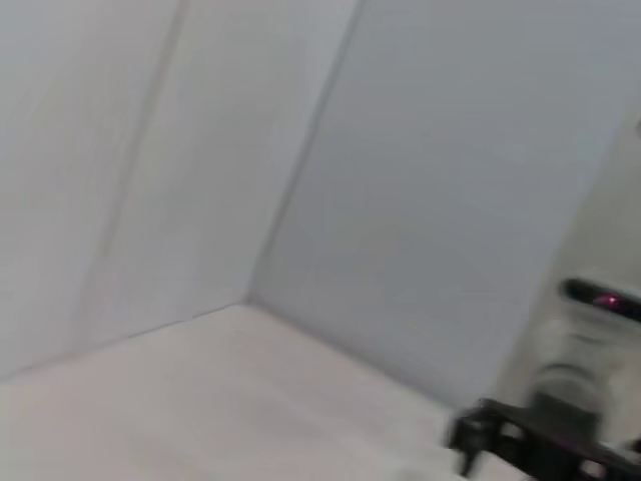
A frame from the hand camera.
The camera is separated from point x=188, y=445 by 61.1 cm.
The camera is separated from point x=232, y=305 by 99.1 cm.
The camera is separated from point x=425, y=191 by 91.8 cm.
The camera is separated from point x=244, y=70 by 67.2 cm.
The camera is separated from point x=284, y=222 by 99.4 cm.
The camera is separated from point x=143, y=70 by 52.6 cm.
